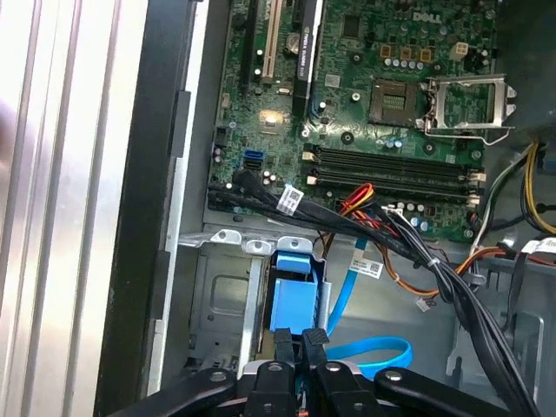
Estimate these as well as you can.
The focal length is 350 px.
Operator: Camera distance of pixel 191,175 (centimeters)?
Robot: 25.3cm
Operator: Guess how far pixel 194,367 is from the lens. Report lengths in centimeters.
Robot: 30.9cm
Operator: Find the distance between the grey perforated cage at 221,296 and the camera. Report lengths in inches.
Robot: 12.8in
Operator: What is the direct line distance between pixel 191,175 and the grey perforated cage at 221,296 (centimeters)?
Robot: 12.9cm
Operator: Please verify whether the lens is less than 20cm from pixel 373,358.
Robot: no
